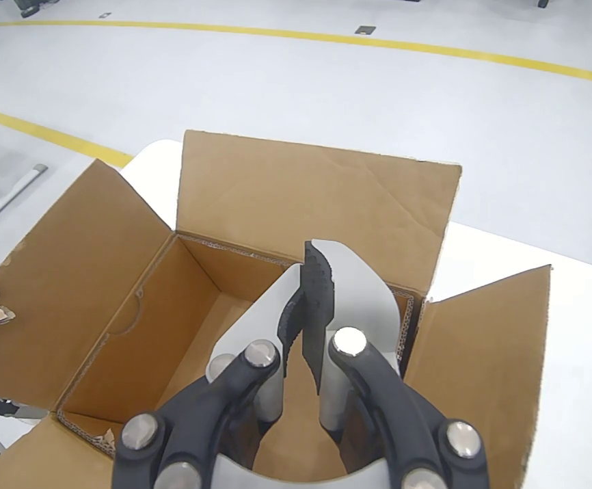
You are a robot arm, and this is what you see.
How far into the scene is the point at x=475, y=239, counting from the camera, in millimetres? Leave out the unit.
503
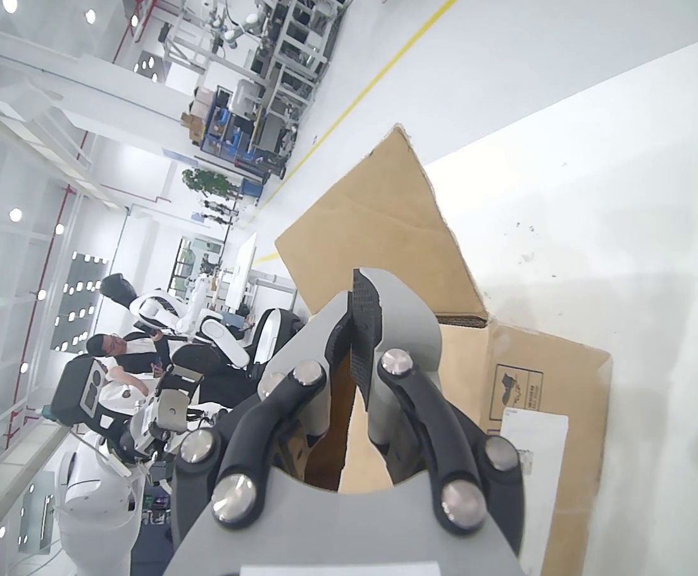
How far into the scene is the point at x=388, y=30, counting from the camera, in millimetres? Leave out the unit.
2589
